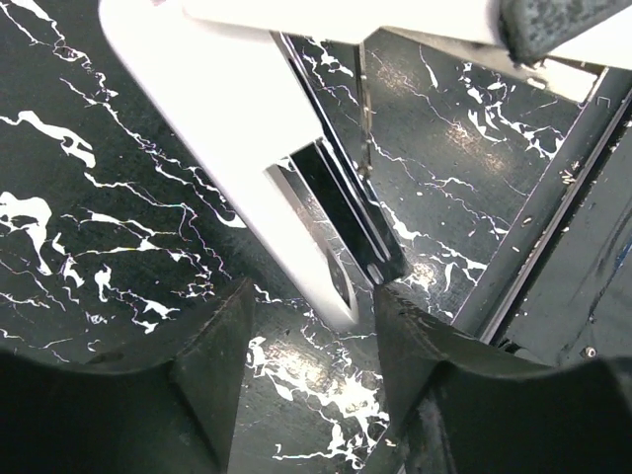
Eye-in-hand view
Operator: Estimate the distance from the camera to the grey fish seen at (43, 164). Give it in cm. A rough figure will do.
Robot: Not in this picture.
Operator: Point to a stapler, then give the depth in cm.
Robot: (227, 128), 8 centimetres
